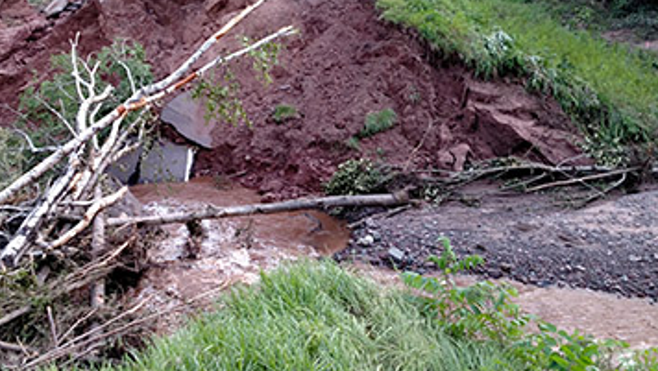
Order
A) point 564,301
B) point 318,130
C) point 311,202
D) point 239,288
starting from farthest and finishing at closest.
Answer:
point 318,130 > point 311,202 > point 564,301 > point 239,288

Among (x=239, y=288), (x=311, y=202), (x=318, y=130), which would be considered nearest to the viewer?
(x=239, y=288)

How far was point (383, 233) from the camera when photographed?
6630 millimetres

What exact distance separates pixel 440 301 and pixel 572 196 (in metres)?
4.26

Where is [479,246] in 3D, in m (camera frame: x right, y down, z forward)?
(1.56, 0.63, 6.28)

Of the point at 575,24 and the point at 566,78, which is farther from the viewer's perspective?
the point at 575,24

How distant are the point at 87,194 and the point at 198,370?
319 centimetres

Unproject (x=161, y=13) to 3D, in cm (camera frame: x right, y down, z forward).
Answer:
(-336, -345, 1095)

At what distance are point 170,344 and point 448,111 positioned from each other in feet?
20.8

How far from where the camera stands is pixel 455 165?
312 inches

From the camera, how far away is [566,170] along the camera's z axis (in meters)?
7.83

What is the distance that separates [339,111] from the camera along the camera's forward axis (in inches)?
337

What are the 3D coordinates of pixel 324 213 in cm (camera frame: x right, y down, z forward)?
(-8, 34, 738)

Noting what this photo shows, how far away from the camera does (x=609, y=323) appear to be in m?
5.17

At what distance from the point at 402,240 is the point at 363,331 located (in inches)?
123

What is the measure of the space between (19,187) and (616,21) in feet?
59.5

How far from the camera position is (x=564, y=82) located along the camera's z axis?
356 inches

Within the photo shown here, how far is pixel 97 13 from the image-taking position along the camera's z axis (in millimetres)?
10789

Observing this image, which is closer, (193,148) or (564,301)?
(564,301)

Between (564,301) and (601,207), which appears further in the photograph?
(601,207)

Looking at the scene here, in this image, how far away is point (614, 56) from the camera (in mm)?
12256

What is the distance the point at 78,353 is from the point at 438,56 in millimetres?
6935

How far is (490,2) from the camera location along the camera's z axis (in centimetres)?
1599
